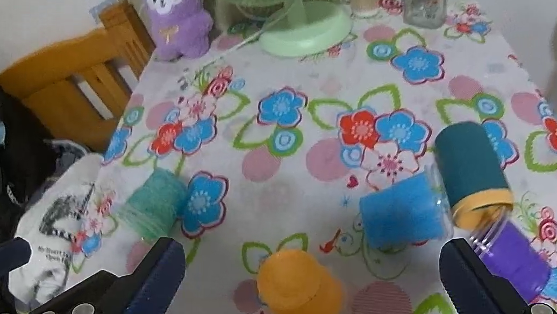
<question>With the gripper fingers opening to 3 cm, is the blue cup at 402,212 narrow enough to fit between them?</question>
<answer>No.</answer>
<question>Pretend the robot grabs the blue cup at 402,212 and brings it to the purple cup at 515,260. Does the gripper carry it left or right in the frame?</question>
<answer>Right.</answer>
<question>vertically in the picture, does the blue cup at 402,212 go down or up to reach the purple cup at 515,260?</question>
<answer>Down.</answer>
